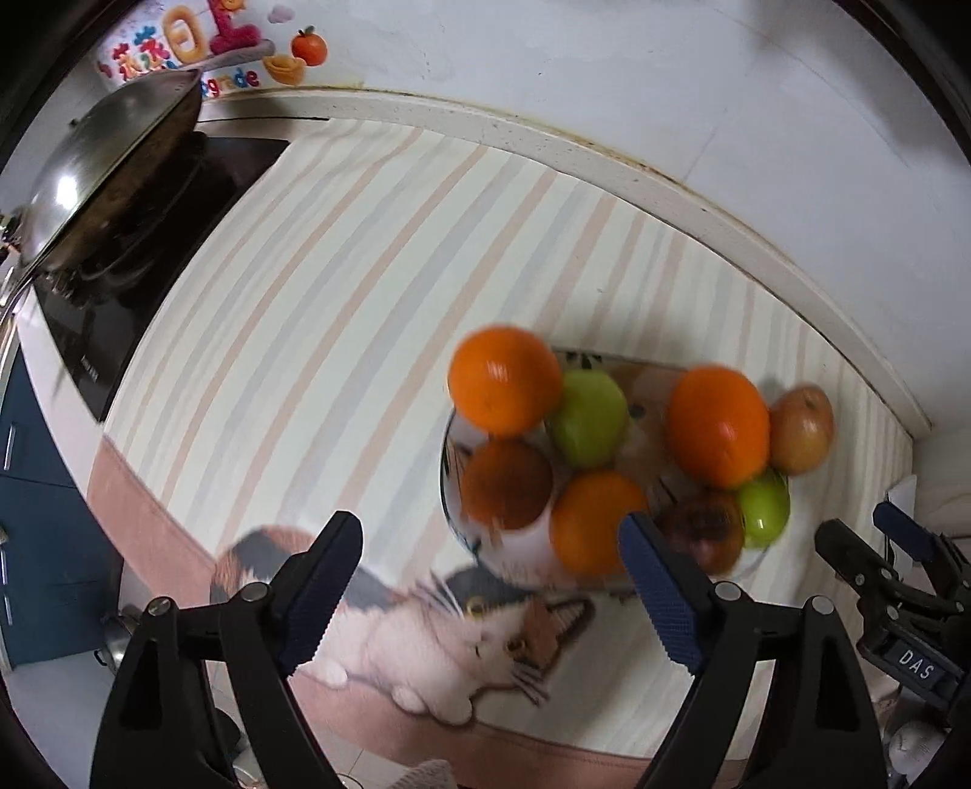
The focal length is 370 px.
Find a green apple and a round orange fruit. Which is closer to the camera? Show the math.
Green apple: pixel (588, 425), depth ≈ 20.3 cm
Round orange fruit: pixel (504, 374), depth ≈ 18.1 cm
Comparison: 18.1 < 20.3
Closer to the camera: round orange fruit
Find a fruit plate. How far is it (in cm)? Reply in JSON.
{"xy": [521, 557], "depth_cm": 22.2}
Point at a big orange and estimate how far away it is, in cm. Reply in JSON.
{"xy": [588, 513], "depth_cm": 19.2}
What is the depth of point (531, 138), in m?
0.291
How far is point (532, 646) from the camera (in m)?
0.223
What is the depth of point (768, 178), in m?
0.205
